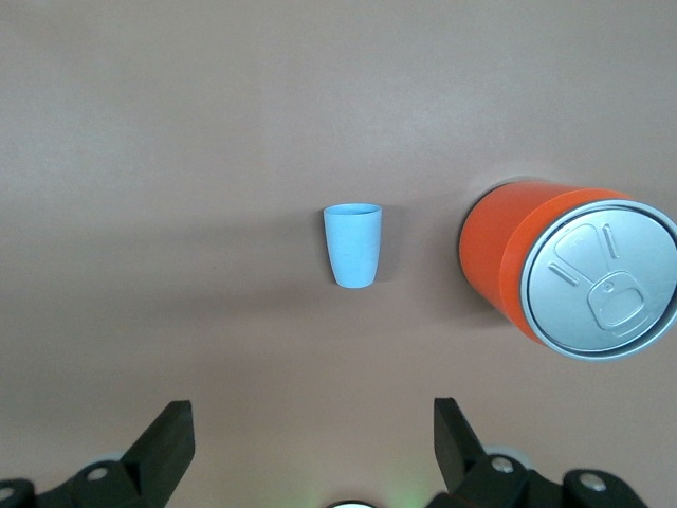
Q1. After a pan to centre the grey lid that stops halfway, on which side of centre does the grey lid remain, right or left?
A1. Right

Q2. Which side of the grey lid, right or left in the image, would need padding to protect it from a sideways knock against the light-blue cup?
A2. Left

